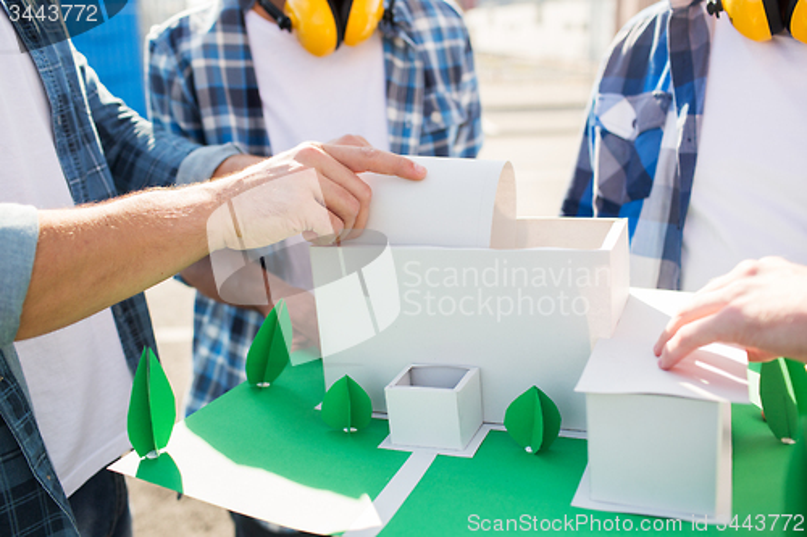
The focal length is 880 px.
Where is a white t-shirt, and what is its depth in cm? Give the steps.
Position in the image: (317, 104)
Opposite edges: (310, 287), (313, 55)
Apparent size = √((313 − 310)² + (287 − 55)²) = 232 px
Physical size ≈ 30.7 cm
Distance from the camera = focal length × physical size / apparent size = 880 × 30.7 / 232 = 116.4 cm
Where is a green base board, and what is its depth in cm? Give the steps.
Position in the image: (459, 482)
Opposite edges: (188, 424), (802, 526)
Apparent size = √((802 − 188)² + (526 − 424)²) = 622 px
Physical size ≈ 45.3 cm
Distance from the camera = focal length × physical size / apparent size = 880 × 45.3 / 622 = 64.1 cm
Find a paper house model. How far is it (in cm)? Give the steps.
Position in the image: (476, 308)
Opposite edges: (318, 318), (625, 299)
Apparent size = √((625 − 318)² + (318 − 299)²) = 308 px
Physical size ≈ 24.1 cm
Distance from the camera = focal length × physical size / apparent size = 880 × 24.1 / 308 = 68.9 cm
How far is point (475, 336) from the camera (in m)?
0.693
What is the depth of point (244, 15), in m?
1.144
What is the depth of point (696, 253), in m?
0.985
